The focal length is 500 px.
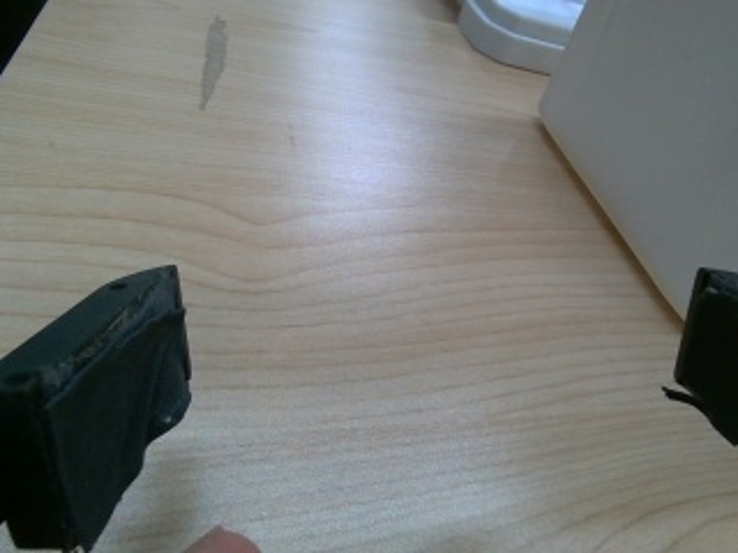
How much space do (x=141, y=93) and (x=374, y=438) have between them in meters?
0.21

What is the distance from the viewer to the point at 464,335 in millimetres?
194

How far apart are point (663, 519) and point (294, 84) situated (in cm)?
27.8

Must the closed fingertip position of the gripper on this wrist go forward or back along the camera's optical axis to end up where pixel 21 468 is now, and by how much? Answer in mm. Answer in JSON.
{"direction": "back", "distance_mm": 54}

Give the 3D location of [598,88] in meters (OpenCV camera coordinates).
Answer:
(0.127, -0.104, 0.273)

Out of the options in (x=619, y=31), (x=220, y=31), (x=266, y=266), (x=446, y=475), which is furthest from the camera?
(x=220, y=31)

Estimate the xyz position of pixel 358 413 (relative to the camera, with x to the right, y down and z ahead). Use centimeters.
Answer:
(-0.3, 4.4, 16.0)

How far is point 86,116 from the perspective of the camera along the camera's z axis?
231mm

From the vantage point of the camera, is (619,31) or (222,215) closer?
(222,215)

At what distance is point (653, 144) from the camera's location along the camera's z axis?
23.7 centimetres

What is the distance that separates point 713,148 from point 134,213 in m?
0.24

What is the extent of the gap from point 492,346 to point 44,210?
176mm

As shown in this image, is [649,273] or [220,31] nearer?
[649,273]

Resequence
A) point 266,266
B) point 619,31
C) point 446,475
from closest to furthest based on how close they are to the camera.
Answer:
point 446,475, point 266,266, point 619,31

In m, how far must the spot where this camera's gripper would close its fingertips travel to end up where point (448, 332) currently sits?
0.08

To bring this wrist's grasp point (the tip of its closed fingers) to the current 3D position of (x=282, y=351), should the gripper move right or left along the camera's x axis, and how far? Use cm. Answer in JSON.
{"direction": "left", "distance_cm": 4.1}

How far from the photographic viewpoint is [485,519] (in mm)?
146

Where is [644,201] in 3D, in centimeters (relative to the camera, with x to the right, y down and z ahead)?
(13.6, -3.7, 24.3)

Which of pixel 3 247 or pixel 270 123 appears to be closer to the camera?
pixel 3 247

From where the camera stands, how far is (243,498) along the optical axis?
134 millimetres

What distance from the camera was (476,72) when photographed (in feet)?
1.26

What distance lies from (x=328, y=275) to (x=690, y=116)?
0.18m

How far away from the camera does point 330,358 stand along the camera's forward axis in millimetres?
172

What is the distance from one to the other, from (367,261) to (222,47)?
19.1cm

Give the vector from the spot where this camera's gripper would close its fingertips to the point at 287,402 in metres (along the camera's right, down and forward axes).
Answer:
(-0.038, 0.032, 0.044)

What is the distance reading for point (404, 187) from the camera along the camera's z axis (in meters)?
0.25

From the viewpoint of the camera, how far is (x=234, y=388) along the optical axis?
156mm
